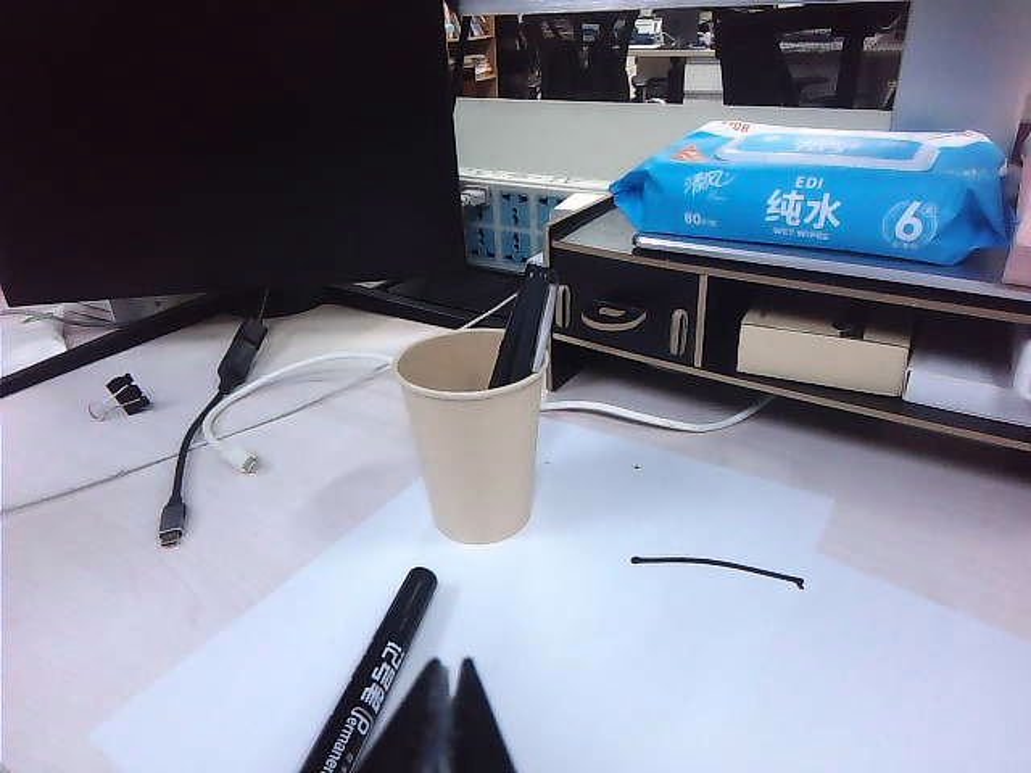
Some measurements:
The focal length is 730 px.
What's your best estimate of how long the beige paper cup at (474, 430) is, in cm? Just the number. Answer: 10.9
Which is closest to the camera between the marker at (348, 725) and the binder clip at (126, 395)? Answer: marker
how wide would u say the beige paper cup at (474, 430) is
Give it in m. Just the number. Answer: 0.061
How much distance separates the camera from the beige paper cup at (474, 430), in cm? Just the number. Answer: 33.7
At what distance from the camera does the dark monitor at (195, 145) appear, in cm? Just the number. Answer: 53.5
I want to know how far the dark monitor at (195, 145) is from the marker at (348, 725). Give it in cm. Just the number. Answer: 43.7
